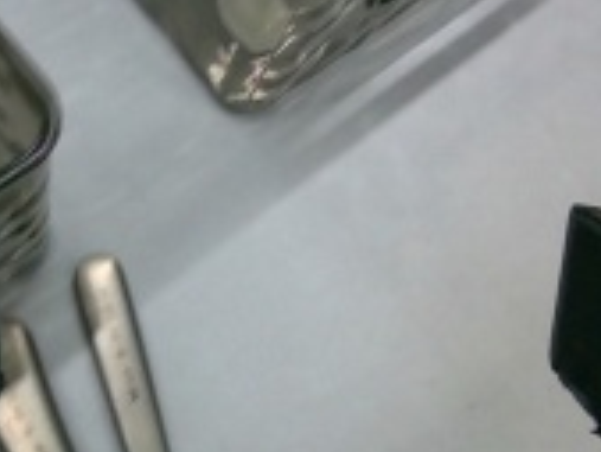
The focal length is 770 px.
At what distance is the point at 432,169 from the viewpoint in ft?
0.762

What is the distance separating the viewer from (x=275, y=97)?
21.8 cm

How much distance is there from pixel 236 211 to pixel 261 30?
0.053 metres

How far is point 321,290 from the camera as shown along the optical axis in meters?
0.211

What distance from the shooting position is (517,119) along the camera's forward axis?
246mm

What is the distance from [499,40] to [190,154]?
11.0 cm

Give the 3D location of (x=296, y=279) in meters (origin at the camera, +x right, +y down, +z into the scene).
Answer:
(-0.002, 0.014, 0.210)

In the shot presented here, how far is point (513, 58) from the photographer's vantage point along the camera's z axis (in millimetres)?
253

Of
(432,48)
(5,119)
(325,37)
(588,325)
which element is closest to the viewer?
(588,325)

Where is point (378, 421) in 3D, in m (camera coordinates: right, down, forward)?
(0.019, 0.050, 0.205)

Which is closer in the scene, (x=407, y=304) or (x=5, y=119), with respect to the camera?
(x=5, y=119)

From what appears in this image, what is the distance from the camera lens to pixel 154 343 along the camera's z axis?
0.636 ft

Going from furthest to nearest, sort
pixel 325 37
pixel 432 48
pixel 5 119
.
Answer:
pixel 432 48
pixel 325 37
pixel 5 119

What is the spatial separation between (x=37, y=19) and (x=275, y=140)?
0.250 ft

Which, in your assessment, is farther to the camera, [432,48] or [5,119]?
[432,48]

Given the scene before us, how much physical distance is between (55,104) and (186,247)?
8.3 centimetres

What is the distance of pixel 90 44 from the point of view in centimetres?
21.3

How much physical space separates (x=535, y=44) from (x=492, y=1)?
0.064 ft

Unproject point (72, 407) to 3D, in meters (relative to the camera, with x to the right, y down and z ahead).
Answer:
(-0.055, 0.044, 0.184)

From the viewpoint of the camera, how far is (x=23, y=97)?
12.8 centimetres

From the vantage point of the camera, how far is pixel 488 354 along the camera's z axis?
0.720ft

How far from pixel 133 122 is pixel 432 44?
98 mm

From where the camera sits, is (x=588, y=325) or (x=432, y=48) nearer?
(x=588, y=325)
